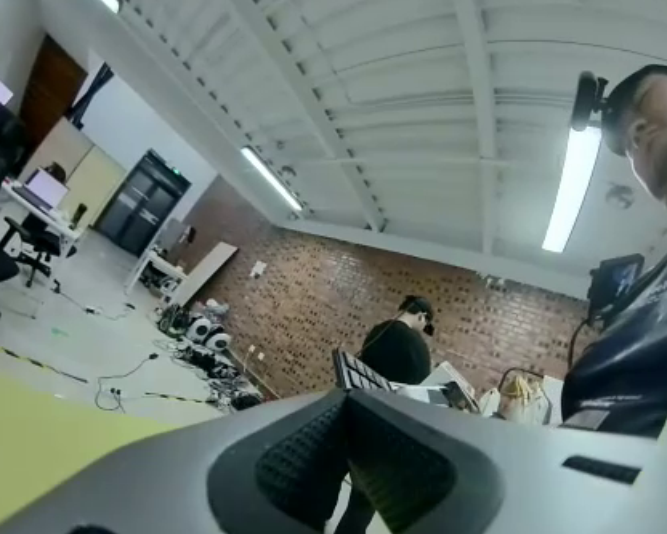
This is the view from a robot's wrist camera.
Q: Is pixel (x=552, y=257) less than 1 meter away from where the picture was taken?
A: No.
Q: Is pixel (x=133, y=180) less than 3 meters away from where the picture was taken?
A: No.
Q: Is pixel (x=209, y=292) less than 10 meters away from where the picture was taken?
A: Yes.
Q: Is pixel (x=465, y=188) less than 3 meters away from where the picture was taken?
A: Yes.
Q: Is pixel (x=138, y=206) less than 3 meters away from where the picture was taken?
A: No.
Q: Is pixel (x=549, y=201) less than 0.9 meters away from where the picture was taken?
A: No.
